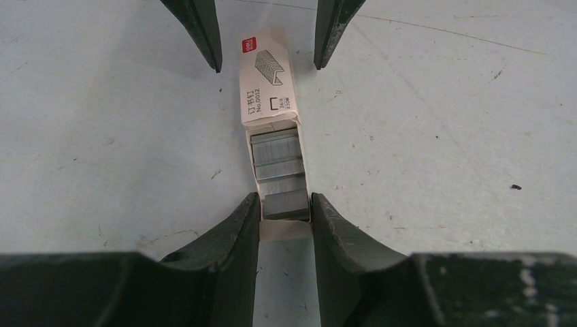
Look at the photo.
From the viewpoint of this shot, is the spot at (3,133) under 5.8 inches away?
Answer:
No.
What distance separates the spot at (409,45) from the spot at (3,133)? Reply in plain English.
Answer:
Roughly 10.9 inches.
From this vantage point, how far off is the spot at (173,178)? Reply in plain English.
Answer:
6.8 inches or so.
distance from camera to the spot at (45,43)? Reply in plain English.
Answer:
Somewhere near 8.6 inches.
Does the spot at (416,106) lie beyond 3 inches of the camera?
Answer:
Yes.
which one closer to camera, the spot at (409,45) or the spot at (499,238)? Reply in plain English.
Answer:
The spot at (499,238) is in front.
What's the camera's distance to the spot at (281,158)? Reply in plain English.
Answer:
Looks like 6.1 inches.
